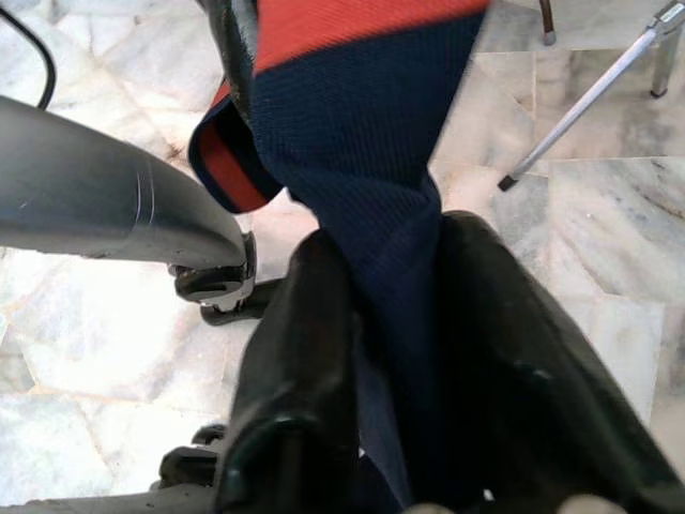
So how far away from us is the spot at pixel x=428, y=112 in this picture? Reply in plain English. Roughly 6.6 centimeters.
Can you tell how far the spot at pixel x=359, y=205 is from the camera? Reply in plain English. The spot at pixel x=359, y=205 sits about 6.8 centimeters away.
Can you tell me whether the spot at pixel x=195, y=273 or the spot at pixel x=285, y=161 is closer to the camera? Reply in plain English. Looks like the spot at pixel x=285, y=161.
